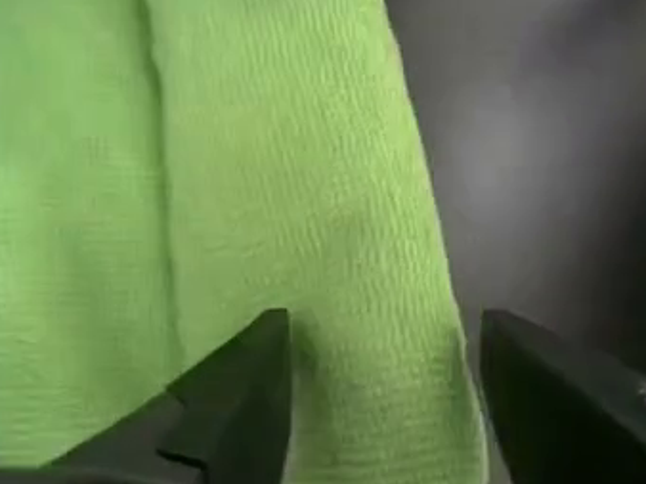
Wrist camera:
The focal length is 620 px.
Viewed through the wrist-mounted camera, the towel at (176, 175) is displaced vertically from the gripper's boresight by 2.5cm up.
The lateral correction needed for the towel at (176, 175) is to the left.
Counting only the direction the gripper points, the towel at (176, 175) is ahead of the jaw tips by 2.6cm.
